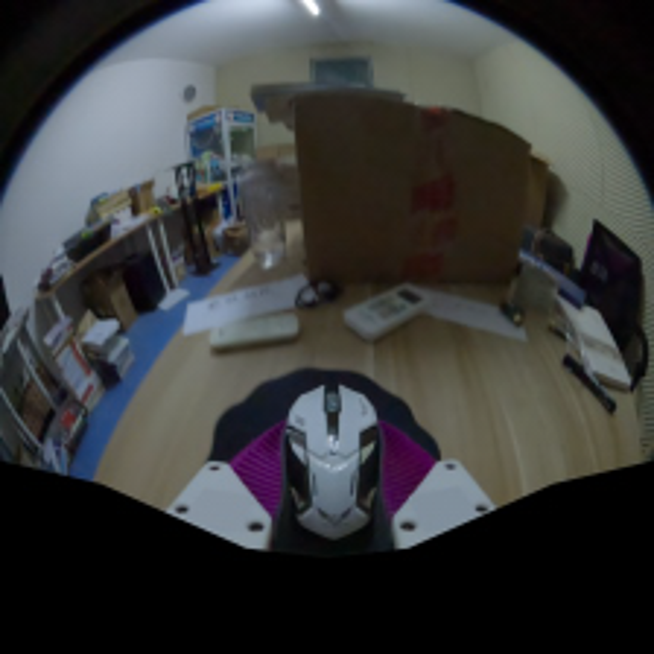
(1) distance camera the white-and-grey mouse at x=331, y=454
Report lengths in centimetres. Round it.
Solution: 11
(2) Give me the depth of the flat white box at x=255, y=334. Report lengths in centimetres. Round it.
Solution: 31
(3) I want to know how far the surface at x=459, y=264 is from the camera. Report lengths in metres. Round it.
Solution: 0.40
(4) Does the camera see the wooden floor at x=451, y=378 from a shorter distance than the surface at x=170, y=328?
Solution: Yes.
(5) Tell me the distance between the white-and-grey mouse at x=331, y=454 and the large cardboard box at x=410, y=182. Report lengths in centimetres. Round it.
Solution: 36
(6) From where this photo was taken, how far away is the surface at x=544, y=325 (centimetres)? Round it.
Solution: 31
